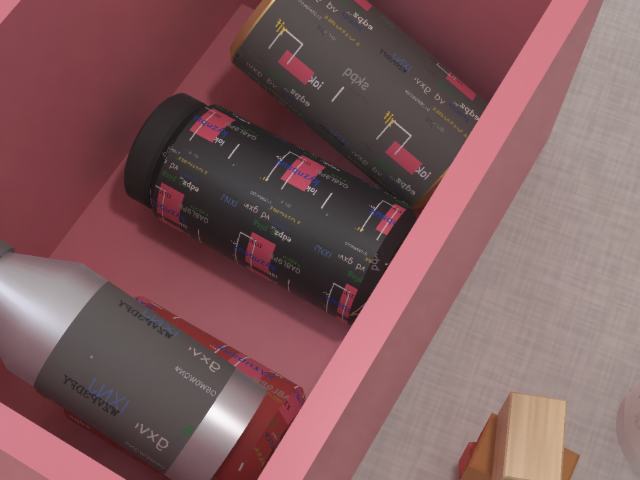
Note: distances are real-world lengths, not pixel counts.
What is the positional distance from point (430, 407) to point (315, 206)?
0.12 metres

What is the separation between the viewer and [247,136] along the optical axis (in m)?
0.53

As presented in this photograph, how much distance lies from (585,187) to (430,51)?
11.0 centimetres

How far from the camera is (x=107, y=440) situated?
1.605ft

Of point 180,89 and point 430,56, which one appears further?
point 180,89

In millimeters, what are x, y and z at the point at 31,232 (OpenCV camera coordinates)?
(-138, -4, 533)

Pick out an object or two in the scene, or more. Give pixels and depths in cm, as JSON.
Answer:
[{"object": "can", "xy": [361, 89], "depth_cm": 52.0}]

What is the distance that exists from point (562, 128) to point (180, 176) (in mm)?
216

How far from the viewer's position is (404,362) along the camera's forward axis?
475mm

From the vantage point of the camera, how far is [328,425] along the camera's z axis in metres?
0.36

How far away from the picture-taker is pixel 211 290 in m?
0.56

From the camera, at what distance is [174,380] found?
1.361 feet

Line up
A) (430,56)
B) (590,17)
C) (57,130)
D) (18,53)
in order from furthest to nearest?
(430,56) > (57,130) > (590,17) > (18,53)

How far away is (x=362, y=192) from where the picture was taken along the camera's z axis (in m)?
0.52

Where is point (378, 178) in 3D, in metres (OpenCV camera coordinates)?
(0.029, -0.030, 0.544)

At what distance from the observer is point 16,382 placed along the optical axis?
537 millimetres

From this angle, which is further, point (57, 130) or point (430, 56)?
point (430, 56)

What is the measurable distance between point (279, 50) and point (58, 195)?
12.8 centimetres
